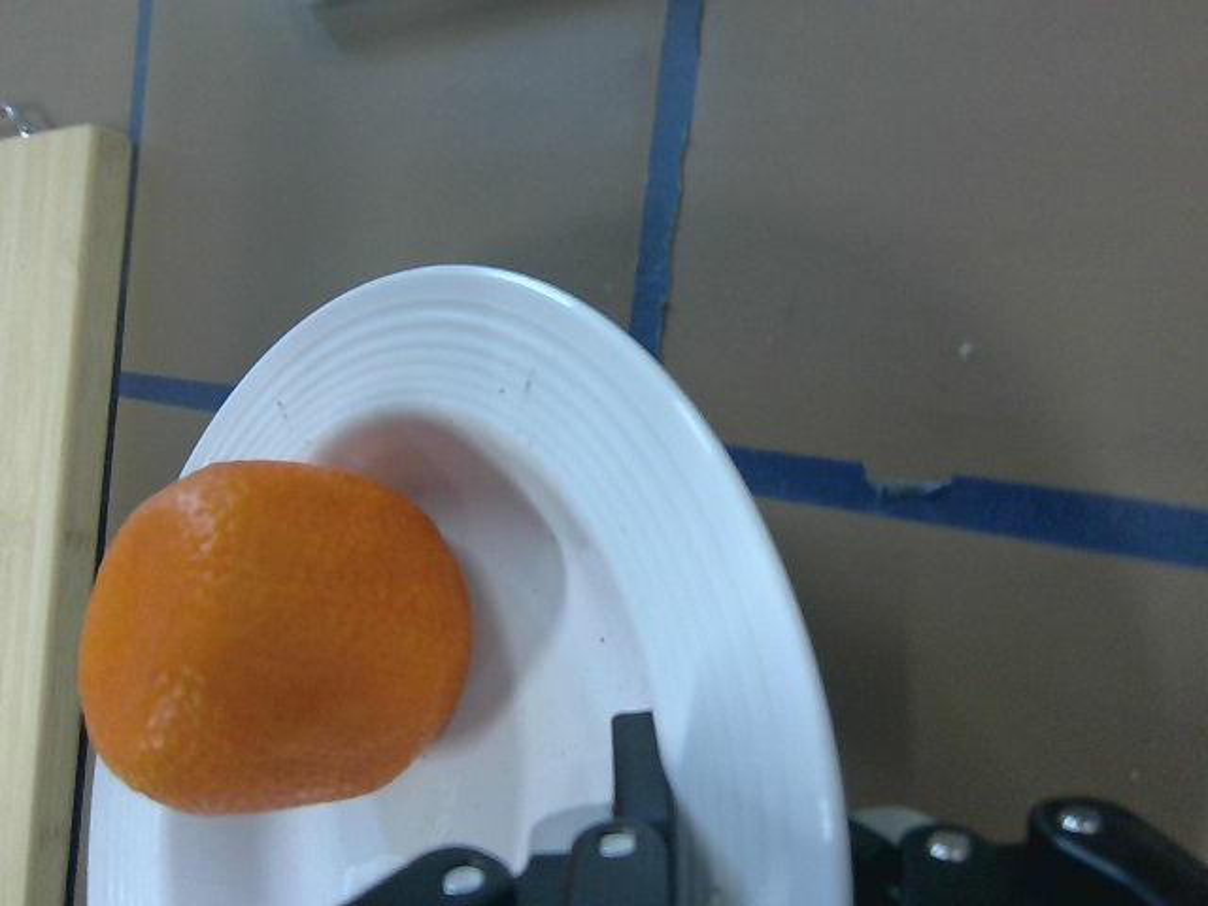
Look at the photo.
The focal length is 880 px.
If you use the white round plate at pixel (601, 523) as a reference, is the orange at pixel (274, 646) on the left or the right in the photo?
left
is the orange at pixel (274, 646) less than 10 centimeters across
yes
